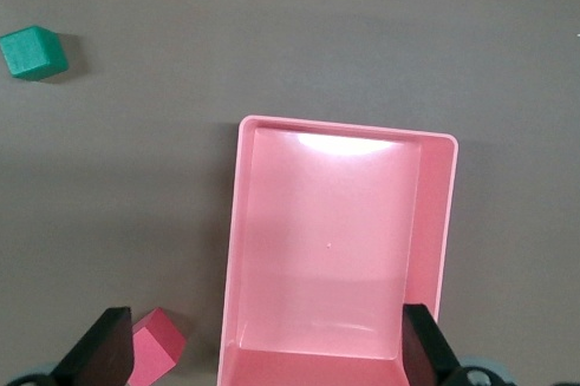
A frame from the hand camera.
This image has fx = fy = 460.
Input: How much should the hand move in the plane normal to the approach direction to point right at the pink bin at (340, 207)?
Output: right: 0.070 m and down: 0.068 m
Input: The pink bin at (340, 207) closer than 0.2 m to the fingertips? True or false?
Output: false
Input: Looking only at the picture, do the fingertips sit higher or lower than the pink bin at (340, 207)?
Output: lower
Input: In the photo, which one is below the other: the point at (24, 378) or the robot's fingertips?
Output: the point at (24, 378)
